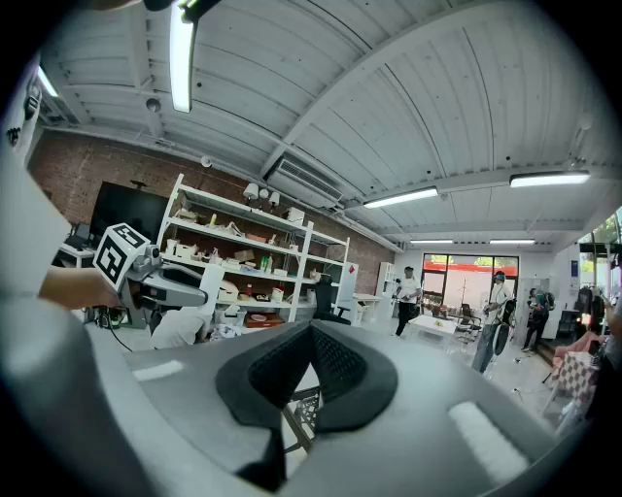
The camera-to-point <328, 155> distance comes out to 1.9 meters.
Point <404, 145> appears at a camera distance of 1.4 meters.
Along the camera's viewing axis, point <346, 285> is 3.0 meters out.
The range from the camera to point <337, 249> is 3.5 meters.
